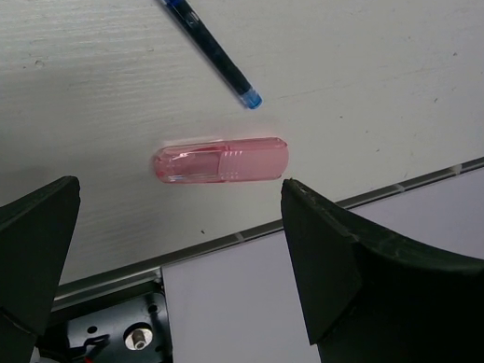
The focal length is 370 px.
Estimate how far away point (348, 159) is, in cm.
26.8
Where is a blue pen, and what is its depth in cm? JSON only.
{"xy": [180, 6], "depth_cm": 17.9}
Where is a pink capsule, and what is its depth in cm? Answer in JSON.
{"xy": [220, 160], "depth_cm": 21.6}
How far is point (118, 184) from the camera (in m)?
0.21
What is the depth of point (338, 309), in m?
0.09
